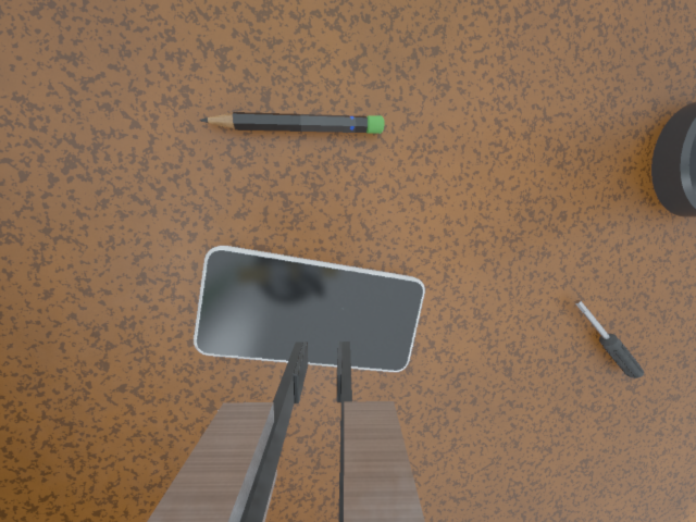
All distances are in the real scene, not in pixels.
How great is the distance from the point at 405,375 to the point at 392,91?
19.3cm

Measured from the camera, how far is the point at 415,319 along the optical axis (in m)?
0.192

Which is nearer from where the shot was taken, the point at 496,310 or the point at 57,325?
the point at 57,325

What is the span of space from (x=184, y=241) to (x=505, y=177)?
0.216 m

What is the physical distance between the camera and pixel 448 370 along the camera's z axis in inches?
8.36

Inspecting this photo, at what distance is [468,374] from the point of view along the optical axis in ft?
0.709

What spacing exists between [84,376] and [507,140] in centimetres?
30.9

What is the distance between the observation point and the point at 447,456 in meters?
0.224

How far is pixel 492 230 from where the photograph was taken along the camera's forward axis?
0.202 metres

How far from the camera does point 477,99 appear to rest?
18.6 centimetres

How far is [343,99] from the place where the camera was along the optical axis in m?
0.171

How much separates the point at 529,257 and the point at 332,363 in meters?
0.165

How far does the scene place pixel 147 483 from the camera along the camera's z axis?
7.21 inches

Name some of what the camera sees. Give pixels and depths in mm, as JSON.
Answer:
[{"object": "phone", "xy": [305, 307], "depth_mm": 177}, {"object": "pencil", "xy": [298, 122], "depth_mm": 160}, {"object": "screwdriver", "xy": [614, 347], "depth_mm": 223}]

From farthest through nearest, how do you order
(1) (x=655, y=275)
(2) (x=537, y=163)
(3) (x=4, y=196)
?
(1) (x=655, y=275), (2) (x=537, y=163), (3) (x=4, y=196)

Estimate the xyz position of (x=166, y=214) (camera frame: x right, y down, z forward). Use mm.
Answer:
(-105, -27, 163)

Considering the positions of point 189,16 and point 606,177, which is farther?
point 606,177

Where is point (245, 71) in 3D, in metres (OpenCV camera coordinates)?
(-0.058, -0.108, 0.159)
